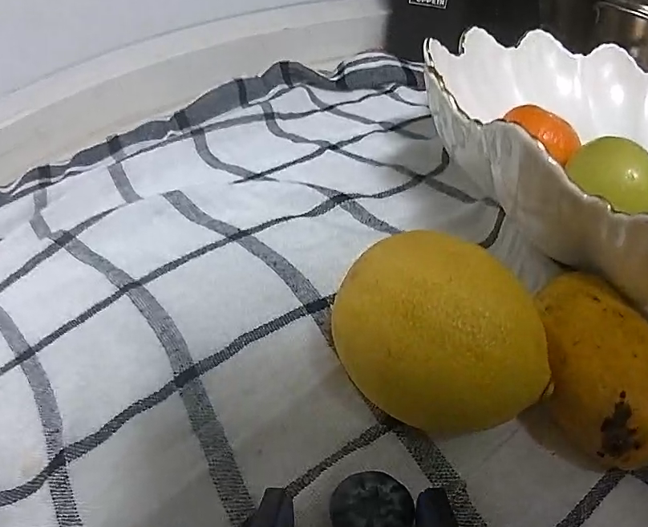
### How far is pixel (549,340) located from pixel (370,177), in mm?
154 millimetres.

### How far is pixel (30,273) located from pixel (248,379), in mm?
141 millimetres.

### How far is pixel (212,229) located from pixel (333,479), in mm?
140 millimetres.

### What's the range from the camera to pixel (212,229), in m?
0.232 metres.

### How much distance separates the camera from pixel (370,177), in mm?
265 millimetres.

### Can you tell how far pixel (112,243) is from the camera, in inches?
9.0 inches.

